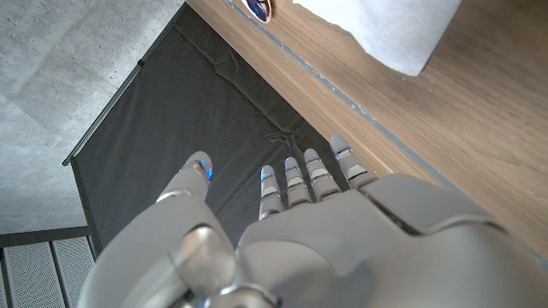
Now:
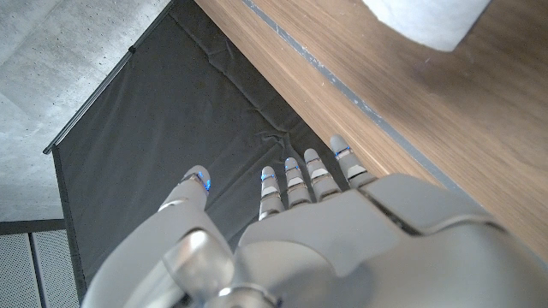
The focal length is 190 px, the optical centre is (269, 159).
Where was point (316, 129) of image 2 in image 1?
[319, 129]
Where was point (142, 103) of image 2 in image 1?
[154, 113]
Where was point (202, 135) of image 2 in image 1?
[213, 140]
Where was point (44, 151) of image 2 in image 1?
[63, 163]
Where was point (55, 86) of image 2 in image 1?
[71, 102]
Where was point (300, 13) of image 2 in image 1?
[303, 37]
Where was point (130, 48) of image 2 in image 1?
[139, 61]
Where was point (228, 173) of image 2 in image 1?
[239, 173]
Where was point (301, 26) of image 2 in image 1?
[304, 46]
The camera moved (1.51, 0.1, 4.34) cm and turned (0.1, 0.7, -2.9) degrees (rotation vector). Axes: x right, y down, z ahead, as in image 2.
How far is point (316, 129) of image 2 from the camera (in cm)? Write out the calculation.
Same point in image 1: (319, 129)
Lens distortion: small
Corrected for the turn = (319, 129) rotated by (-0.1, -0.7, 2.9) degrees = (318, 132)
Disparity in y = 132 - 129 = 3 px, too small to triangulate
Depth ≈ 45.4 cm
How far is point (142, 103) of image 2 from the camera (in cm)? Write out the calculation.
Same point in image 1: (154, 113)
Lens distortion: small
Corrected for the turn = (154, 113) rotated by (-0.1, -0.7, 2.9) degrees = (153, 107)
Disparity in x = 153 - 142 = 11 px
Pixels from centre = 153 - 269 = -116 px
Depth = (focal length × move right - pixels from centre × move ahead) / disparity = (190 × 1.51 - (-116) × 4.34) / 11 = (286.9 - (-503.44)) / 11 = 790.34 / 11 = 71.8 cm
